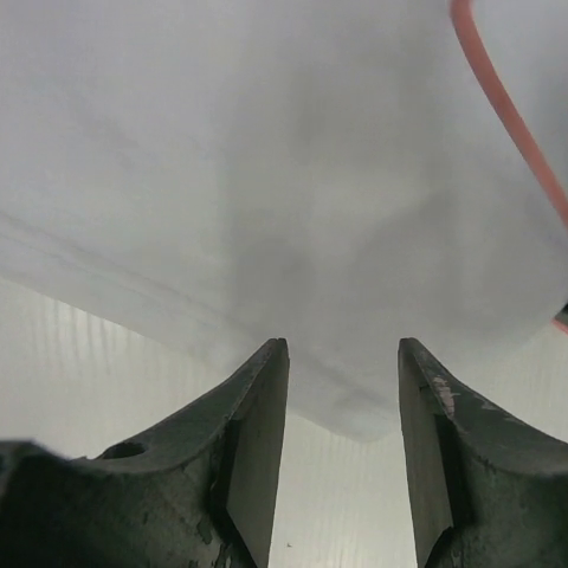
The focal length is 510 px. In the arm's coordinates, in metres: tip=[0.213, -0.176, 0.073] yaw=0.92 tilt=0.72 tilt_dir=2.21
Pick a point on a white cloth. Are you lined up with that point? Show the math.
White cloth: at (231, 168)
Where the gripper would land, going straight down: (305, 301)
Error right in the image ≈ -0.028 m
Error up in the image ≈ 0.054 m
Image right, in the arm's axes = (cos(yaw), sin(yaw)) = (cos(0.92), sin(0.92)) = (0.606, 0.796)
Image up, in the arm's axes = (-sin(yaw), cos(yaw)) = (-0.796, 0.606)
Move = error right × image right + error up × image up = -0.028 × (0.606, 0.796) + 0.054 × (-0.796, 0.606) = (-0.060, 0.010) m
Goal = tip + move = (0.213, -0.176) + (-0.060, 0.010) = (0.153, -0.166) m
Length of the move = √((-0.060)² + 0.010²) = 0.061 m
Lined up (within 0.02 m)? 0.061 ≥ 0.02, so no
